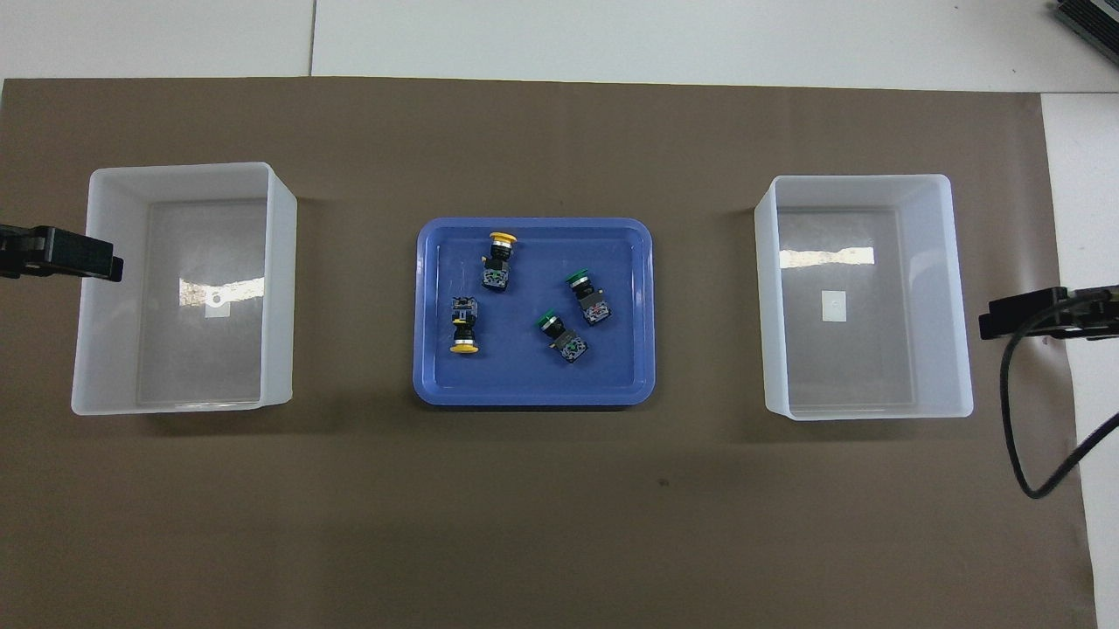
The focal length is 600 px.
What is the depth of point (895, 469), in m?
0.855
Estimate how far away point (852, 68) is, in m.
0.939
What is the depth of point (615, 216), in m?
0.897
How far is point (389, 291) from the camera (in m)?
0.884
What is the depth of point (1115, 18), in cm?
90.4
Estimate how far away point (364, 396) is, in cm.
85.9
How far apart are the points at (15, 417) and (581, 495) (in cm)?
81.2
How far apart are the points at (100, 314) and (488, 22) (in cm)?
69.8
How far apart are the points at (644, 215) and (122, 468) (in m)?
0.826
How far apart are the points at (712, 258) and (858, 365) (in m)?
0.261
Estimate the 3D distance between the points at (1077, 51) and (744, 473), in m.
0.848
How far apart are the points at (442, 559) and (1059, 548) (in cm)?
87.0
